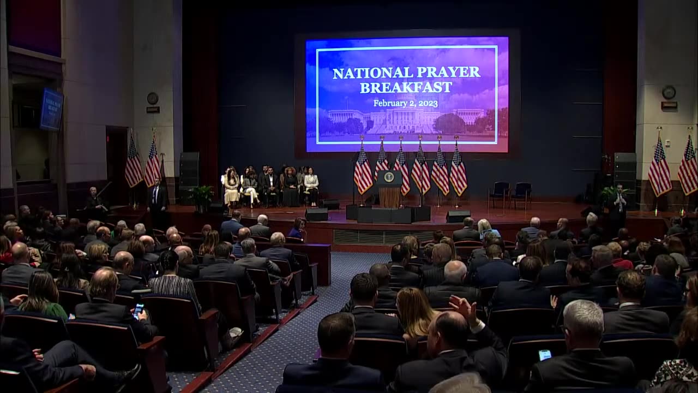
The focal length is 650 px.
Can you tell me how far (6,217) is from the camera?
8.97m

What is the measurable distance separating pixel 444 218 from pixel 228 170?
530 cm

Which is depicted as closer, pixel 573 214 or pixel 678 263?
pixel 678 263

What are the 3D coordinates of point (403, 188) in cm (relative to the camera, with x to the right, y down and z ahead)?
(120, -19, 1436)

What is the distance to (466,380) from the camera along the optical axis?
58.7 inches

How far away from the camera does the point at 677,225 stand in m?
9.34

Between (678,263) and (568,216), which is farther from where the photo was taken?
(568,216)

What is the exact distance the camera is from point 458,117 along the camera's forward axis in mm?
16562

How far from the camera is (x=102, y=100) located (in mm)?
14992

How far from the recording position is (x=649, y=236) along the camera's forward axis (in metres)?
13.2

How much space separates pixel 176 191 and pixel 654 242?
12489mm

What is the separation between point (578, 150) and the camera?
1677 cm

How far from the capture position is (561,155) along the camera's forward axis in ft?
55.0

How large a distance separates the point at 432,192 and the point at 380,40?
13.7 ft

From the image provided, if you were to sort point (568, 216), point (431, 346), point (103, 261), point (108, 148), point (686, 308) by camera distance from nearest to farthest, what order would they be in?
1. point (431, 346)
2. point (686, 308)
3. point (103, 261)
4. point (568, 216)
5. point (108, 148)

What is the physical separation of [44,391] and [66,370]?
0.20 meters

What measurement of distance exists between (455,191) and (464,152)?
181 cm

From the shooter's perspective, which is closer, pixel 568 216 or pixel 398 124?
pixel 568 216

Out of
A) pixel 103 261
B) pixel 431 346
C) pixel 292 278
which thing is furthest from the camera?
pixel 292 278

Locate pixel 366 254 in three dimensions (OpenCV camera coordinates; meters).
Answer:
(0.33, 1.07, 12.09)

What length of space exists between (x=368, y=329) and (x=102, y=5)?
44.6 ft

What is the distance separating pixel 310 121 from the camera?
1722cm

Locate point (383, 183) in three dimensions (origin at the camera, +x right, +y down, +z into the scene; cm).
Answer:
(69, -26, 1298)
